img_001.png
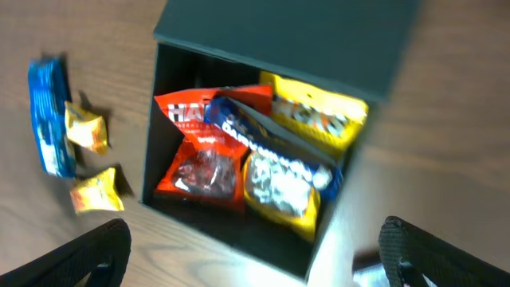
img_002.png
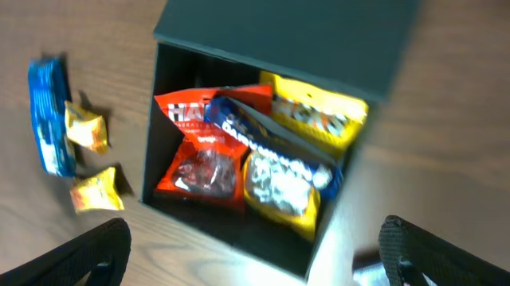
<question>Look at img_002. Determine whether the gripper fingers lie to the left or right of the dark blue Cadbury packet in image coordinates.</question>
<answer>Right</answer>
